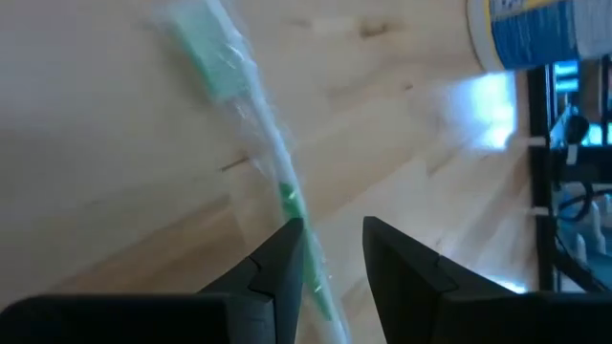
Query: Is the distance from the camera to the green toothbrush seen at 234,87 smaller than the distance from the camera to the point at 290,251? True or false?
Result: False.
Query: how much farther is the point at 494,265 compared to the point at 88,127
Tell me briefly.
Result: 25.1 centimeters behind.
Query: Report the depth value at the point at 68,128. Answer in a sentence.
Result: It's about 7.9 centimeters away.
